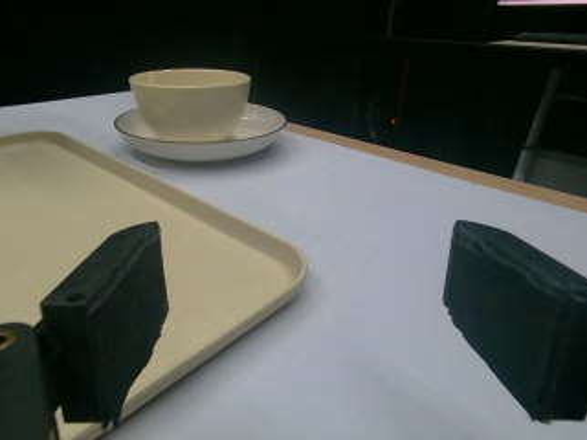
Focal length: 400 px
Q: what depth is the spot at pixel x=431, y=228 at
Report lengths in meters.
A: 0.293m
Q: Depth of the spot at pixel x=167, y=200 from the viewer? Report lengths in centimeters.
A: 29.6cm
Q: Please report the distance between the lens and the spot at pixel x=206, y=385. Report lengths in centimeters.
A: 15.9cm
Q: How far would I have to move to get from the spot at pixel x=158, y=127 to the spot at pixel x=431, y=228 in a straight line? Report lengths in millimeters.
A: 263mm
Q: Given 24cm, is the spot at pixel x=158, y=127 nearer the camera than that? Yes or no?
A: No
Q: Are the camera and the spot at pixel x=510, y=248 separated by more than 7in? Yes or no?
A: No
